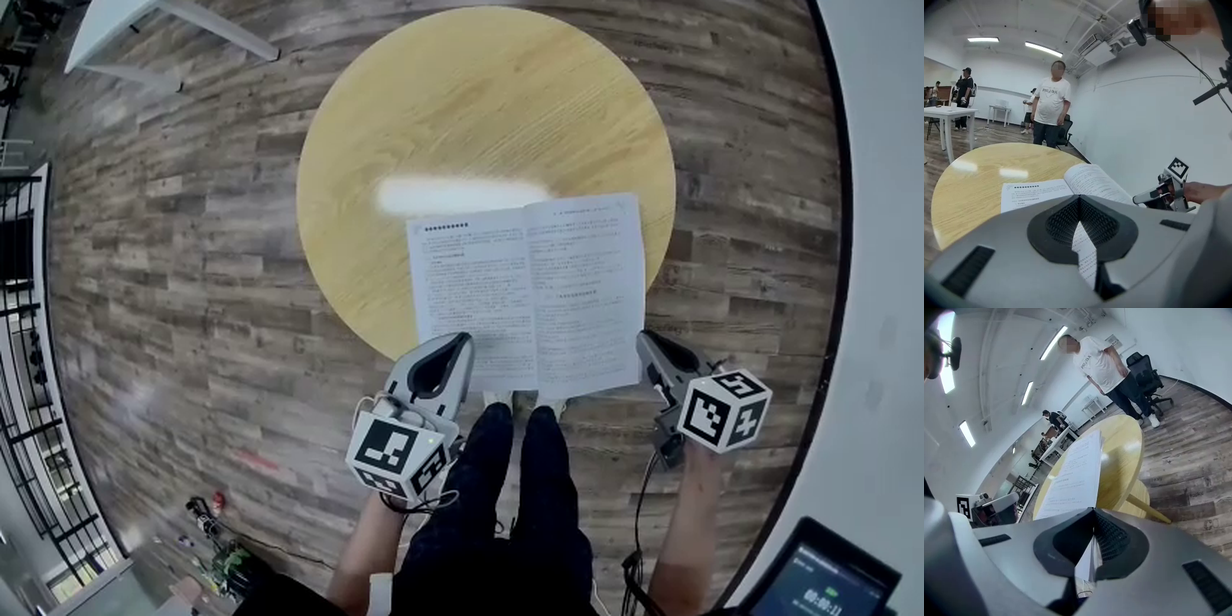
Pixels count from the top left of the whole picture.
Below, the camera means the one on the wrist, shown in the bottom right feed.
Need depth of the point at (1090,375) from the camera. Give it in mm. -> 937 mm
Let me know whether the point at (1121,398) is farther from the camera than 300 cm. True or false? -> False
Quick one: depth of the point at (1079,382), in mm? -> 3336 mm
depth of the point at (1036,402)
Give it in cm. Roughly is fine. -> 471 cm
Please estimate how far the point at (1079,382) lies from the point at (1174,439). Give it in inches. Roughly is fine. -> 165 in
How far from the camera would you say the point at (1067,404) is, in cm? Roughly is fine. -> 431 cm
